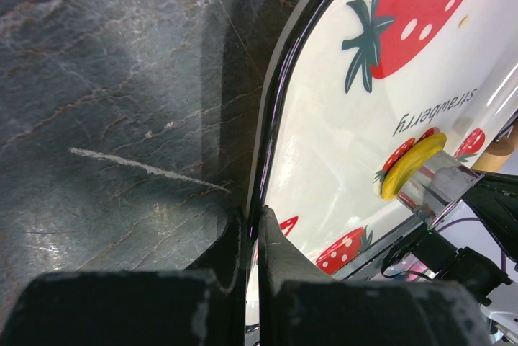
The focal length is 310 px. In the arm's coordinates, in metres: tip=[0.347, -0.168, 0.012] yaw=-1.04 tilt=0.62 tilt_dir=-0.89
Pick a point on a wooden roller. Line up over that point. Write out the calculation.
Wooden roller: at (496, 155)
Where the gripper would land: (247, 205)
Error right in the image ≈ 0.348 m
Error up in the image ≈ -0.134 m (measured parallel to the ground, though from here the point appears above the landing spot)
Image right, in the arm's axes = (cos(yaw), sin(yaw)) = (cos(-1.04), sin(-1.04)) = (0.506, -0.862)
Image up, in the arm's axes = (-sin(yaw), cos(yaw)) = (0.862, 0.506)
Move = error right × image right + error up × image up = 0.348 × (0.506, -0.862) + (-0.134) × (0.862, 0.506) = (0.061, -0.368) m
Target = tip + move = (0.347, -0.168) + (0.061, -0.368) = (0.408, -0.536) m
Distance to move = √(0.061² + (-0.368)²) = 0.373 m
Lined up before the move (within 0.02 m)? 0.373 ≥ 0.02, so no
